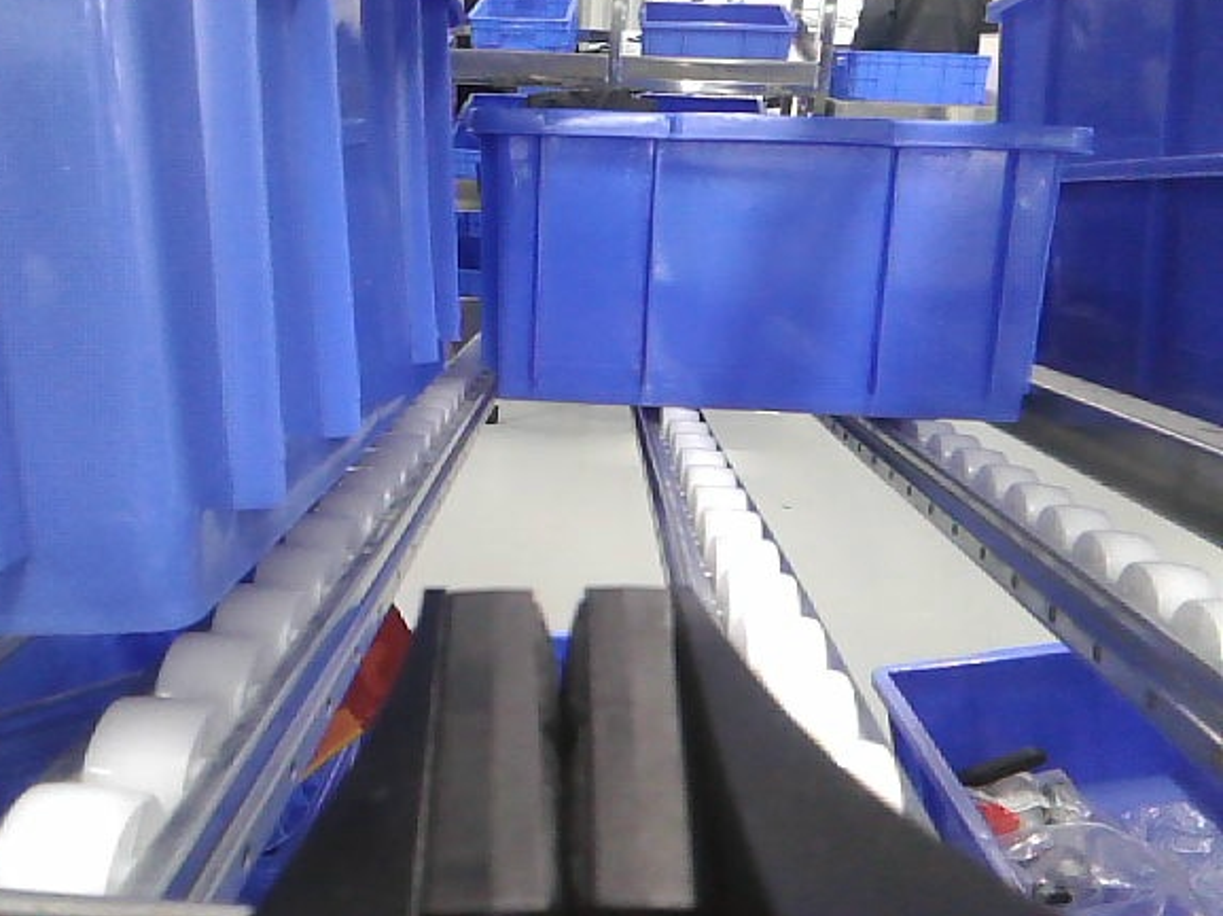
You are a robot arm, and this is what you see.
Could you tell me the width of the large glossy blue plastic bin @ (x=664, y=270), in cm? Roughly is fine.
approx. 16 cm
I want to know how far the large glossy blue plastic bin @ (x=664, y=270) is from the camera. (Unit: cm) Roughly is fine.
approx. 61 cm
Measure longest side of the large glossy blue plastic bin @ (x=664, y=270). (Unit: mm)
approx. 315 mm
